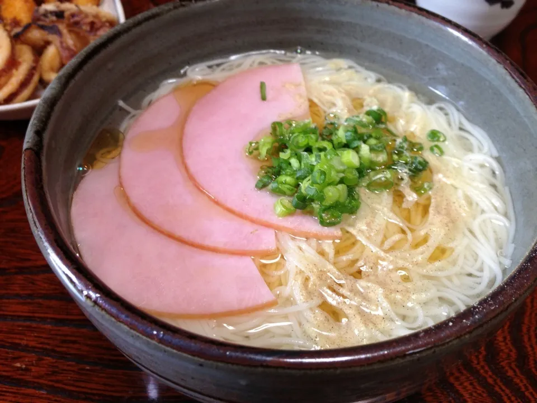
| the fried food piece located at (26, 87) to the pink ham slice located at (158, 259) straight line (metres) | 0.128 |
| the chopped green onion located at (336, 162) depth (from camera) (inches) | 10.3 |
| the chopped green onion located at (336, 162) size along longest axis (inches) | 2.7 |
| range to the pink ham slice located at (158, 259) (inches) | 9.6 |
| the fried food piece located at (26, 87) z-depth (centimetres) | 32.4 |
